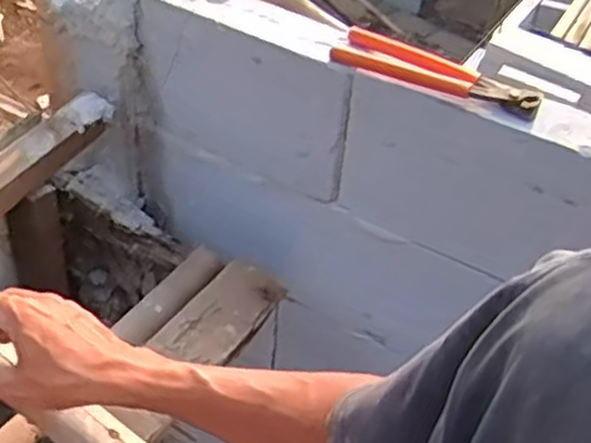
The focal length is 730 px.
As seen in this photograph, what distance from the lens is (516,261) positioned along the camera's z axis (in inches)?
33.12

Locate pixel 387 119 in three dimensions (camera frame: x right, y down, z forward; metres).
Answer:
(0.102, -0.114, 0.826)

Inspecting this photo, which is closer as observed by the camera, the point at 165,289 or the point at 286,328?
the point at 165,289

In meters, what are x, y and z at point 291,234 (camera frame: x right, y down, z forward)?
(-0.005, 0.017, 1.014)

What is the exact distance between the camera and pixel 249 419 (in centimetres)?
51.2

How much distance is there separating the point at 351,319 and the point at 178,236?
11.60 inches

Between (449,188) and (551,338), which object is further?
(449,188)

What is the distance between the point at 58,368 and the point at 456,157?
48.0cm

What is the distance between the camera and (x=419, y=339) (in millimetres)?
996

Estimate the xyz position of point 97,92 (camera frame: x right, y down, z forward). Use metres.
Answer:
(-0.278, -0.181, 1.015)

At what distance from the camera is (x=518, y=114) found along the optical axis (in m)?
0.764

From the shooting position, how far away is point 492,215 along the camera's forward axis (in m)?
0.826

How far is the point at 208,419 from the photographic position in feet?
1.695

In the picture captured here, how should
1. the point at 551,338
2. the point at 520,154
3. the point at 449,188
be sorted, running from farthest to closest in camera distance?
the point at 449,188 > the point at 520,154 > the point at 551,338

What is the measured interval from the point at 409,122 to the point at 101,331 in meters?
0.424

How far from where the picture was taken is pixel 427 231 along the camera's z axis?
0.883 m

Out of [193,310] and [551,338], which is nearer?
[551,338]

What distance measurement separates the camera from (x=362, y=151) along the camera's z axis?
86.7 cm

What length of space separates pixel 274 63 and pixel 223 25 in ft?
0.258

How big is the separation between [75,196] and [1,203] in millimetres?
233

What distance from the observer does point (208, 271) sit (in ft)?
3.049

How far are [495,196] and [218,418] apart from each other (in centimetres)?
43.3

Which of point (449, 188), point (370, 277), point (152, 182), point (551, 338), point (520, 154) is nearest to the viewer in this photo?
point (551, 338)
